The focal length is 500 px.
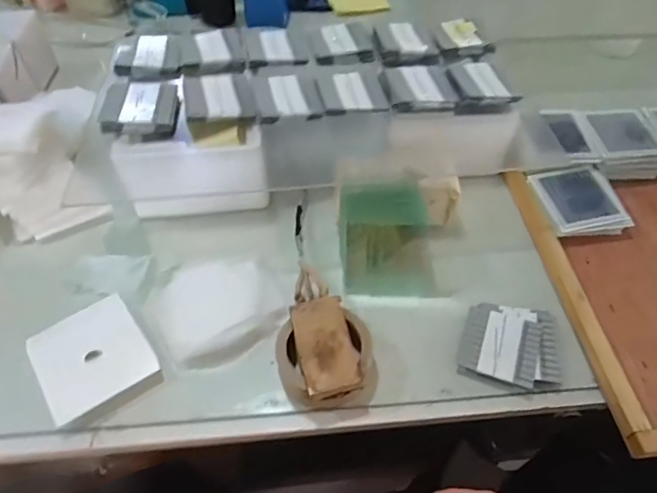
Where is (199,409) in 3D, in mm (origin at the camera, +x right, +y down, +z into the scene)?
(-124, 159, 495)

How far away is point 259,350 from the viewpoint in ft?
1.69

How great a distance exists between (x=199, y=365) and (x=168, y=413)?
0.171 ft

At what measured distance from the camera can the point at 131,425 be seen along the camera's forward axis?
1.581 feet

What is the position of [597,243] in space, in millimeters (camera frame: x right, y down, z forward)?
(337, -4, 603)

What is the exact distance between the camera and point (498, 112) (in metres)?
0.64

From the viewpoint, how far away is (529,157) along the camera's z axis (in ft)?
2.04

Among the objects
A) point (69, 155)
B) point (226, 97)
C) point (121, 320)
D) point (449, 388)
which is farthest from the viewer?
point (69, 155)

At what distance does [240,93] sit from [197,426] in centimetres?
38.6

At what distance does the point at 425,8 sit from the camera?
0.95m

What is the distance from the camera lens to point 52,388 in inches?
19.10

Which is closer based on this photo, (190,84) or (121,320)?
(121,320)

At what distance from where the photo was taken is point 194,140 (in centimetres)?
58.9

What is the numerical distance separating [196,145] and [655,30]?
3.595 feet

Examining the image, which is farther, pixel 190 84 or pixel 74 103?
pixel 74 103

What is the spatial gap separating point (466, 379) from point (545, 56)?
723 mm

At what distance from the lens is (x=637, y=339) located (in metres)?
0.51

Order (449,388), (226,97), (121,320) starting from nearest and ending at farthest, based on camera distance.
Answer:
(449,388)
(121,320)
(226,97)

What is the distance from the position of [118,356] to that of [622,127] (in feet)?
2.26

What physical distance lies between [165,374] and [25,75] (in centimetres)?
56.9

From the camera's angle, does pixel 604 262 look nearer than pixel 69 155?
Yes

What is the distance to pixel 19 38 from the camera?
792 mm

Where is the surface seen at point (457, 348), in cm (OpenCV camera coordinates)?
(13.4, 10.6, 50.7)
